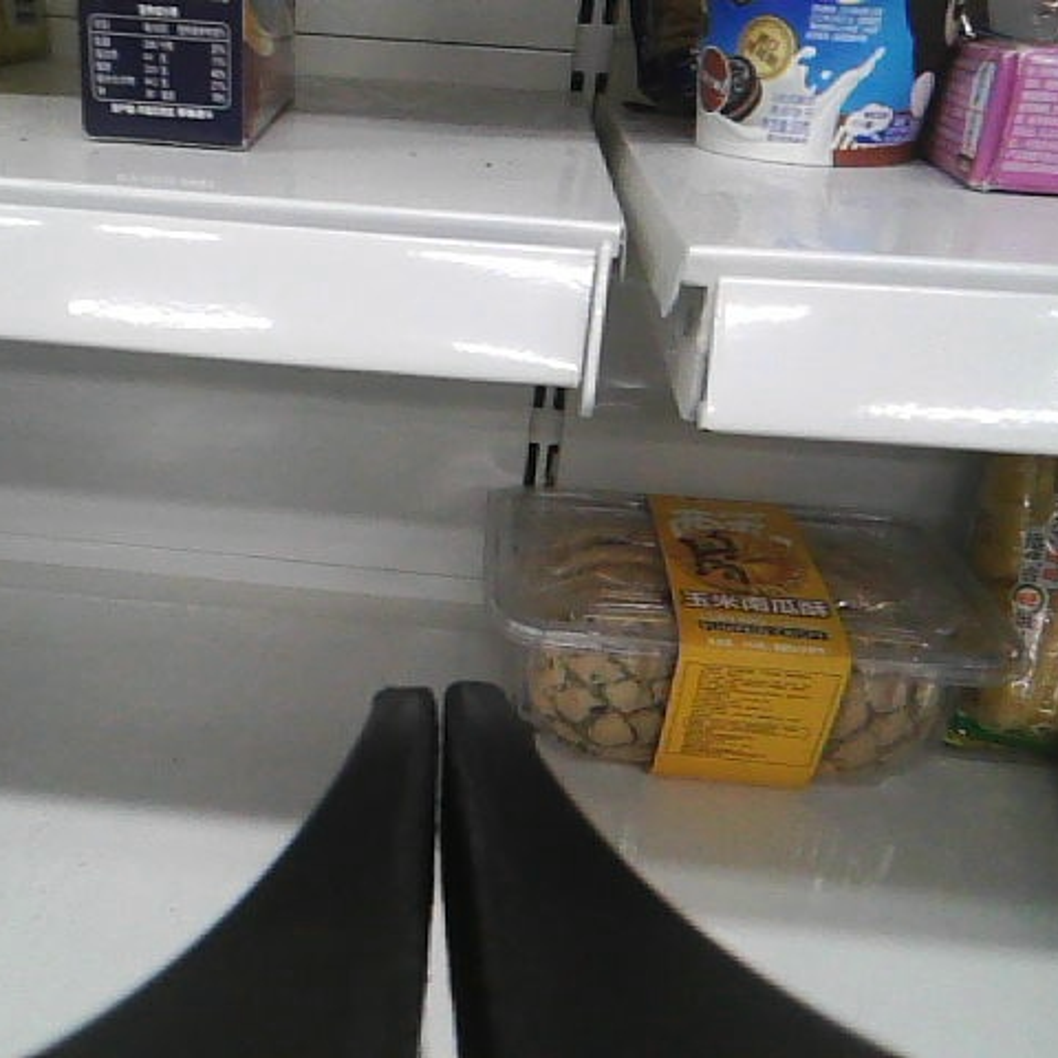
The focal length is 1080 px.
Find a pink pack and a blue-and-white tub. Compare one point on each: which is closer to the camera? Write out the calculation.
Pink pack: at (1039, 109), depth ≈ 27.0 cm
Blue-and-white tub: at (796, 76), depth ≈ 30.8 cm
Compare the depths: 27.0 < 30.8
Closer: pink pack
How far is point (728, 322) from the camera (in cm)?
19.8
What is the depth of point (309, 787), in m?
0.503
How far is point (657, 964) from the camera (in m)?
0.067
